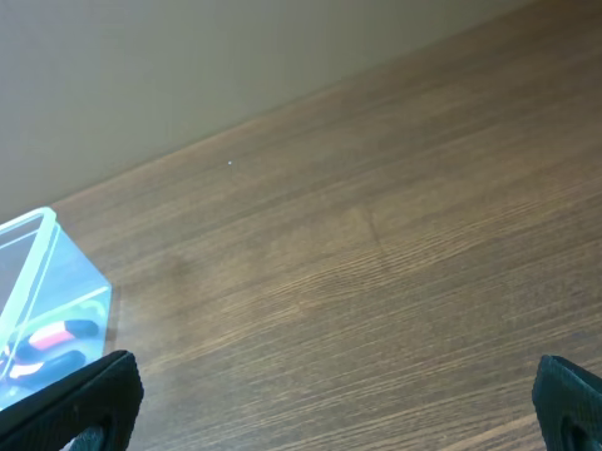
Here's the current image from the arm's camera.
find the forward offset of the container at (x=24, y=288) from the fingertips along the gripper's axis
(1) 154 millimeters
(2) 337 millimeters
1
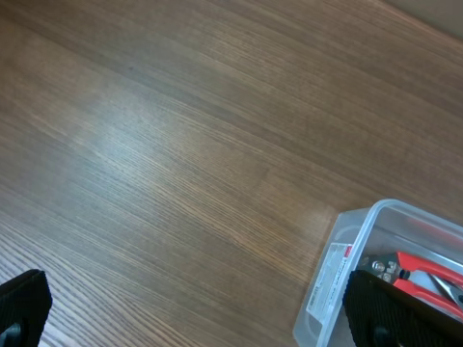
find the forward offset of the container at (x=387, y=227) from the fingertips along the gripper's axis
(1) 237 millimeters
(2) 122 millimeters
1
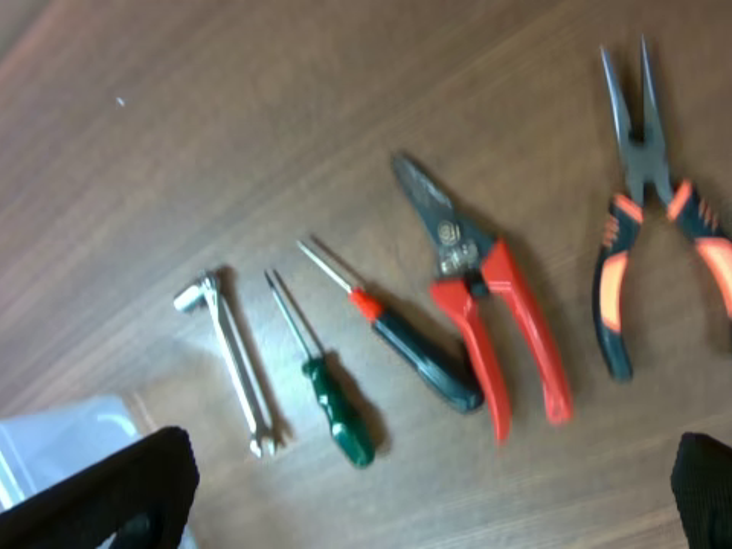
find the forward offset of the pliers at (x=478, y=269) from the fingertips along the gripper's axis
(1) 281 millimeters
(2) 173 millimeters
2
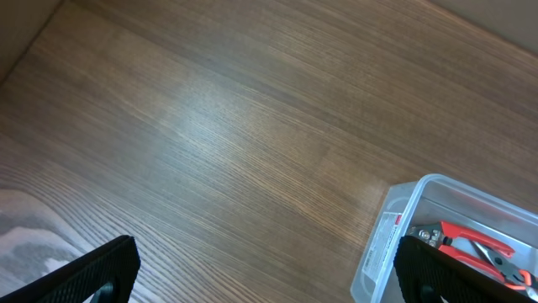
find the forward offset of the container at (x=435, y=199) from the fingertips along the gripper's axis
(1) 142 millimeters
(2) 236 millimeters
2
